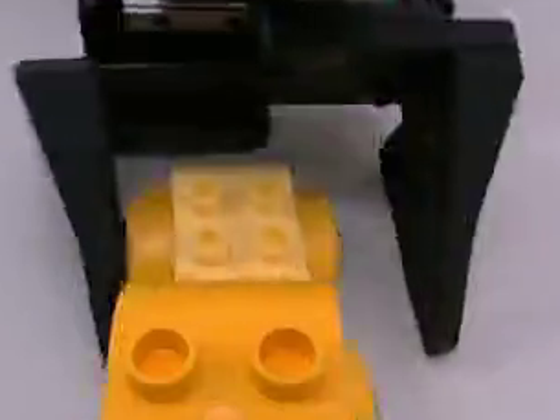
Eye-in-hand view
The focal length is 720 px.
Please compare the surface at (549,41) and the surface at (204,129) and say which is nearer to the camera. the surface at (204,129)
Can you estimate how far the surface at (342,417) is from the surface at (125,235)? 101 millimetres
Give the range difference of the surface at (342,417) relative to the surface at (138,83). -109 millimetres
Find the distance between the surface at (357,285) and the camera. 223 millimetres
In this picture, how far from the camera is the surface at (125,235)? 181 millimetres
